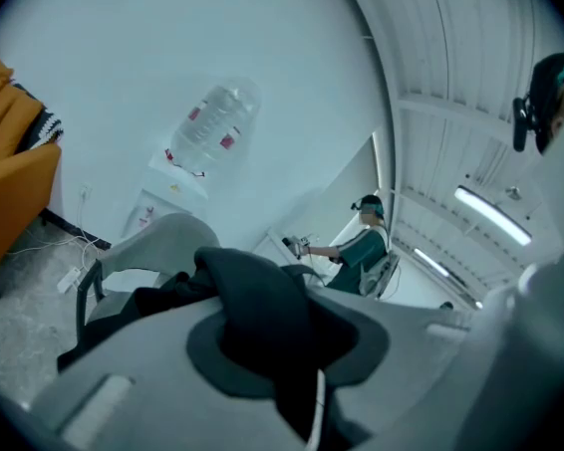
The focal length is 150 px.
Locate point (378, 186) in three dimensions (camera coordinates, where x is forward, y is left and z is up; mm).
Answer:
(2948, -2139, 830)

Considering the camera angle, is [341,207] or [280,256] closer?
[280,256]

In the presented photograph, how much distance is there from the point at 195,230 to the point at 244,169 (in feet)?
1.899

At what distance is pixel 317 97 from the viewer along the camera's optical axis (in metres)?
0.921

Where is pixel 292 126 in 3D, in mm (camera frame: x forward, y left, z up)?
(974, -82, 728)

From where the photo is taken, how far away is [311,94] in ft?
2.900

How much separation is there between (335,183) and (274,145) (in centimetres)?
120.4

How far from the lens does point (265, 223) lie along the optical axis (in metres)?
1.395

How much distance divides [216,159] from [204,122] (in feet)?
0.601

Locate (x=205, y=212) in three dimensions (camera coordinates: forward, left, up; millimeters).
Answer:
(984, 538, 86)

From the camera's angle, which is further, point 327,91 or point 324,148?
point 324,148

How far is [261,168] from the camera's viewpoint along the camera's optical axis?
1.042 m

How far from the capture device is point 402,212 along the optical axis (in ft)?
11.669

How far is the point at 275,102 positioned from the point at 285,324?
3.709 ft

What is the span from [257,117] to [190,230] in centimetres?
78.4

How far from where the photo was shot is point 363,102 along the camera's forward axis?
1.171m

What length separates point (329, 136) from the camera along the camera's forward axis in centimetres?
121.6

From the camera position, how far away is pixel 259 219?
1.321m

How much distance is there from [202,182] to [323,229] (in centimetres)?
200.6

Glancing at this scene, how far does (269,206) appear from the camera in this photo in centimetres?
130.2

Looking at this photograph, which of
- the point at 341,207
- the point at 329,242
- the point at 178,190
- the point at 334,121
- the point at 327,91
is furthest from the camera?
the point at 329,242

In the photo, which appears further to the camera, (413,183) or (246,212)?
(413,183)

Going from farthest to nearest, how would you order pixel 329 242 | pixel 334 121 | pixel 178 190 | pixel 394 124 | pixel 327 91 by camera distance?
pixel 329 242, pixel 394 124, pixel 334 121, pixel 327 91, pixel 178 190
